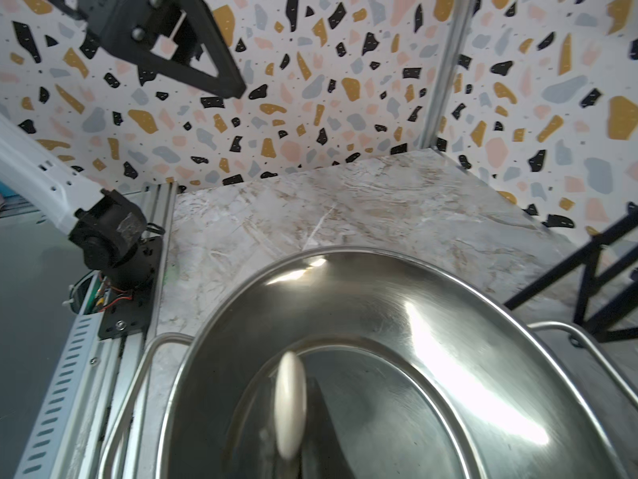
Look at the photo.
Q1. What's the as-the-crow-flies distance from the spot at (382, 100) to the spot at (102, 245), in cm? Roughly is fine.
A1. I'd say 69 centimeters.

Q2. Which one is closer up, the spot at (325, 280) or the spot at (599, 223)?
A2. The spot at (325, 280) is closer to the camera.

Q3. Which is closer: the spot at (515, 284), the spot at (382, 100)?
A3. The spot at (515, 284) is in front.

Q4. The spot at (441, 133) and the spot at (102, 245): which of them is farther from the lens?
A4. It's the spot at (441, 133).

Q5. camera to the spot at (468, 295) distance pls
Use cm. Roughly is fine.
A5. It's about 24 centimeters away.

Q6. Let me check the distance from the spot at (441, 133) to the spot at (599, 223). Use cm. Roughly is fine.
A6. It comes to 40 centimeters.

